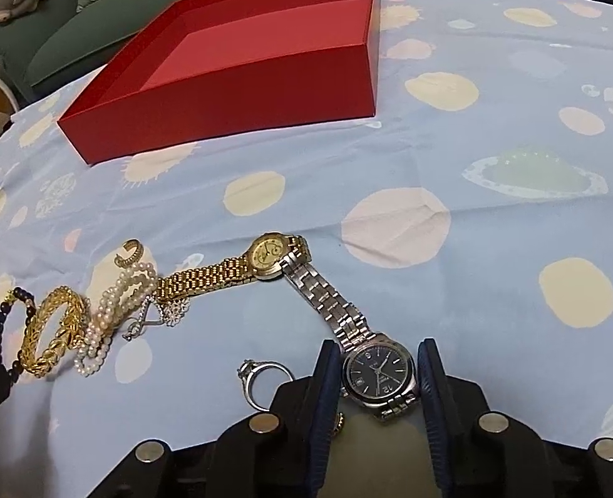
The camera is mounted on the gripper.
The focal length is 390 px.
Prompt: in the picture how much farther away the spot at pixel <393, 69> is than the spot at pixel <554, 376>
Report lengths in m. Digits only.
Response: 0.135

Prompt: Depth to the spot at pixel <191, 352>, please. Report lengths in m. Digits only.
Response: 0.159

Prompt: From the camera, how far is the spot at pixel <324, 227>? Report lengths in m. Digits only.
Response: 0.177

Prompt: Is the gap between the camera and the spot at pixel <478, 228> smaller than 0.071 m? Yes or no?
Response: No

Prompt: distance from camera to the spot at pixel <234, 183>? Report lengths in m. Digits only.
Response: 0.213

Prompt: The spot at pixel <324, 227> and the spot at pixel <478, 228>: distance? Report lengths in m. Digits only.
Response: 0.070

